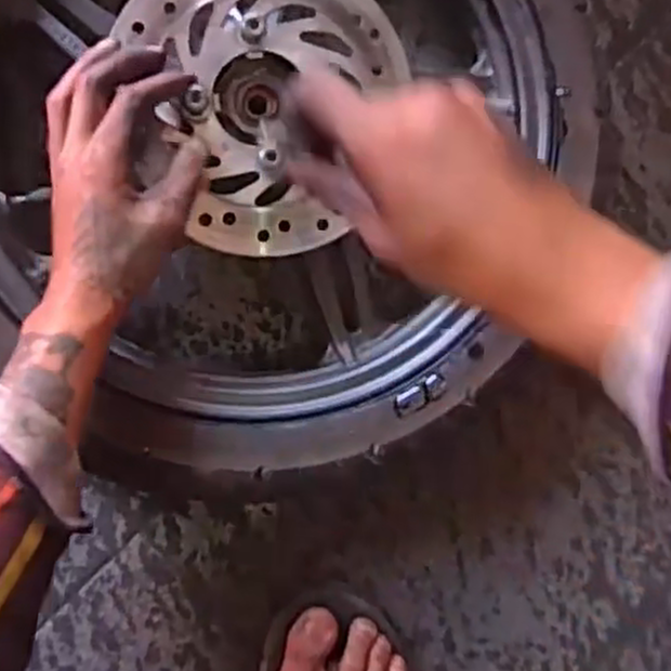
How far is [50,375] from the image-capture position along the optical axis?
0.411 meters

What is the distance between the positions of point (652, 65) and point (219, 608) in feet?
1.637

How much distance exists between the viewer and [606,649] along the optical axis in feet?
2.043

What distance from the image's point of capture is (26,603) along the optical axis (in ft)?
1.261

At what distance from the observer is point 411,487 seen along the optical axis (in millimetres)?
598

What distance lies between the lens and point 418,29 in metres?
0.590

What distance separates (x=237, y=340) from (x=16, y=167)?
18.4cm

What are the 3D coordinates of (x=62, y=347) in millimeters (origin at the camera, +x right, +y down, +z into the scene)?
(-139, 5, 418)

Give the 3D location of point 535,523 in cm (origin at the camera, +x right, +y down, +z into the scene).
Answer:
(14.1, 13.2, 61.9)

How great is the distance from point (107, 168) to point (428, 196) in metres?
0.199

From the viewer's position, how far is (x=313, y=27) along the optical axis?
490mm

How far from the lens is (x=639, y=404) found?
30.0 cm

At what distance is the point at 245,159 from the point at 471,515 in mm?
300

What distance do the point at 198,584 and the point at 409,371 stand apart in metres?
0.204

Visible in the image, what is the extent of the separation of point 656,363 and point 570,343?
29 mm

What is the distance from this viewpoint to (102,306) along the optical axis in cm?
43.3

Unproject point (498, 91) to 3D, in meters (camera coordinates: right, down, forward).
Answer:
(0.108, -0.164, 0.556)

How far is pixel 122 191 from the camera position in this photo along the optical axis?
431 mm
